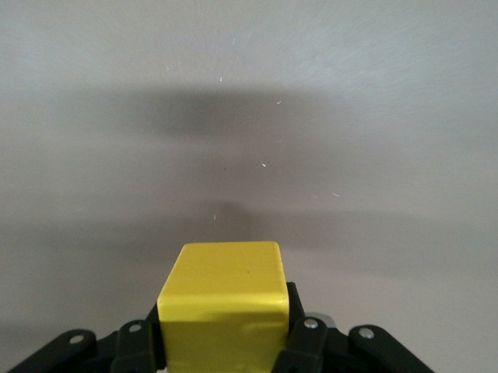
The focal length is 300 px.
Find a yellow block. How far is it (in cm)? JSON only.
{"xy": [223, 298], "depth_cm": 11.5}
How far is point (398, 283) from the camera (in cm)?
25.0
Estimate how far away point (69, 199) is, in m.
0.262
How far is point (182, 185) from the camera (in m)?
0.246
